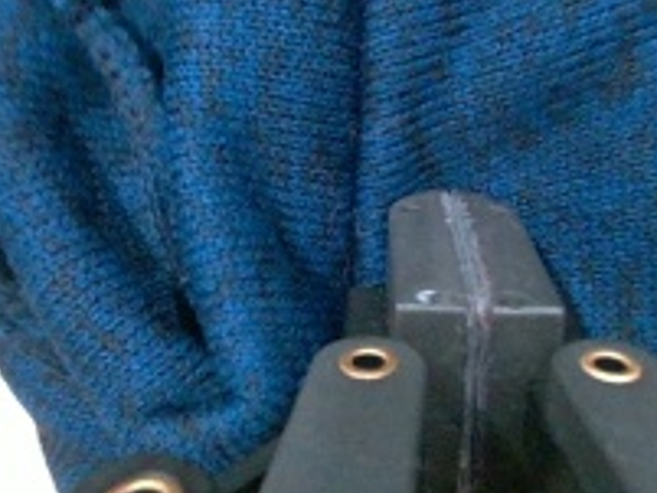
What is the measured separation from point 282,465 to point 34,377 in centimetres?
5.1

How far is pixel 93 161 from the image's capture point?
0.106 meters

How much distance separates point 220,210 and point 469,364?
0.125 feet

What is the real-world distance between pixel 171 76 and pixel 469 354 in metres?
0.058

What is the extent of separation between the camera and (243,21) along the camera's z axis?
99mm

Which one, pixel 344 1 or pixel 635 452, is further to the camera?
pixel 344 1

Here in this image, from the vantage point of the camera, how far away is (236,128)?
0.316 ft

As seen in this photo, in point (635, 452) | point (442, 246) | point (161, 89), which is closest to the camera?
point (635, 452)

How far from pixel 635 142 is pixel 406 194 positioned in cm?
3.3

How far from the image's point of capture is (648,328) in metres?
0.091

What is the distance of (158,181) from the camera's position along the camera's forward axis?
98mm

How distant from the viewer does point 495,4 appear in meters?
0.104

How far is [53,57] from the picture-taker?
11.5 cm

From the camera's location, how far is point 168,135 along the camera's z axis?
0.321 feet

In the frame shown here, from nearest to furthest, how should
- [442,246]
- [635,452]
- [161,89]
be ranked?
1. [635,452]
2. [442,246]
3. [161,89]

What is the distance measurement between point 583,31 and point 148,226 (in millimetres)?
69

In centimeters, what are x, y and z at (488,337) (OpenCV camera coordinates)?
(1.7, 0.9, 7.3)

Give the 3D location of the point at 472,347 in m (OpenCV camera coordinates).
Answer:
(0.015, 0.010, 0.074)

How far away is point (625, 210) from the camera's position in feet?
0.309

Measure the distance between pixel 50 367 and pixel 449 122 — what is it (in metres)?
0.063

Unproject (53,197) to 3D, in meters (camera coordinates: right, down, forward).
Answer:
(-0.037, -0.007, 0.099)

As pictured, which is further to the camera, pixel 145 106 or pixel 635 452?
pixel 145 106
